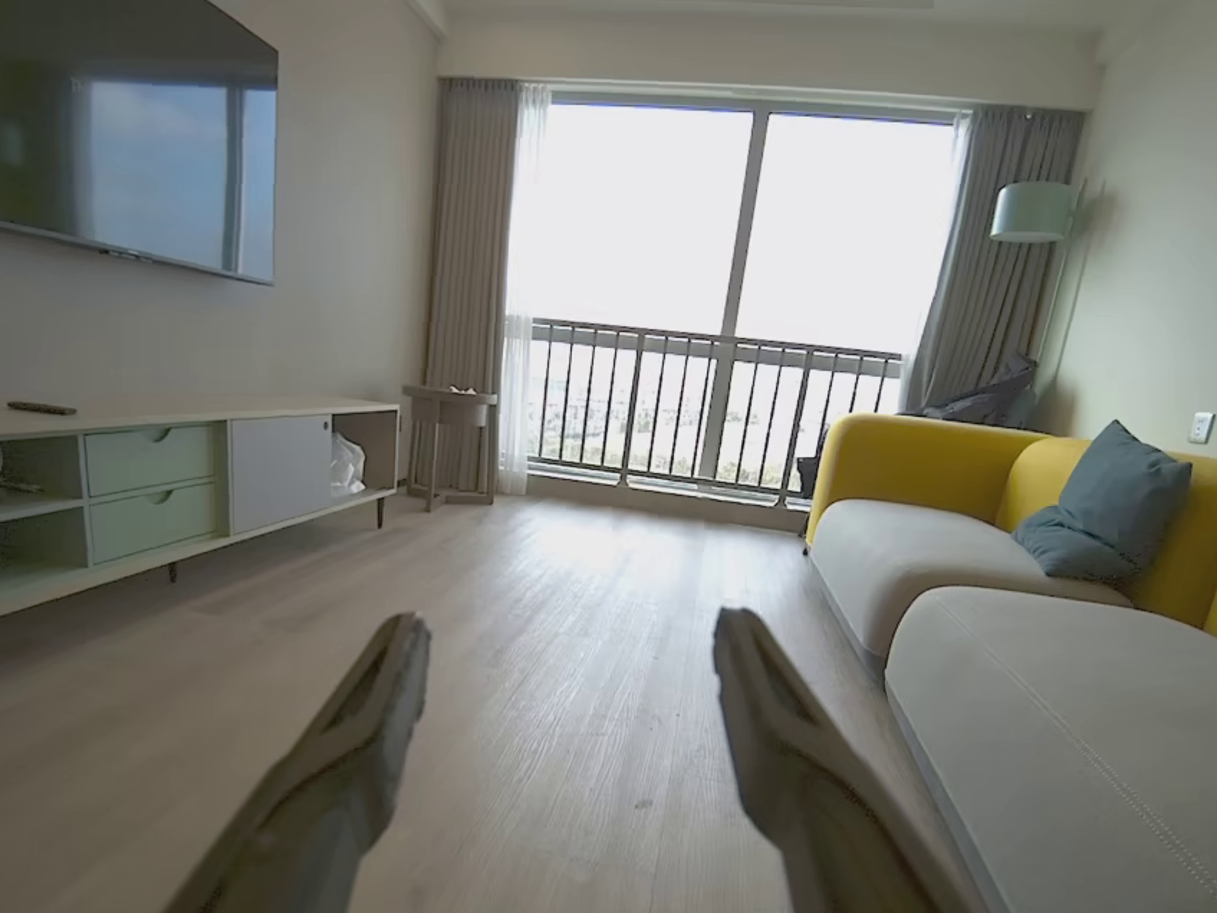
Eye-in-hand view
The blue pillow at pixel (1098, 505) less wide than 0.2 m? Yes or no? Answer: No.
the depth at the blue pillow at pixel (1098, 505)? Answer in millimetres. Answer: 1488 mm.
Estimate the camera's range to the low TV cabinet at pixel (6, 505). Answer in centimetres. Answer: 132.7 cm.
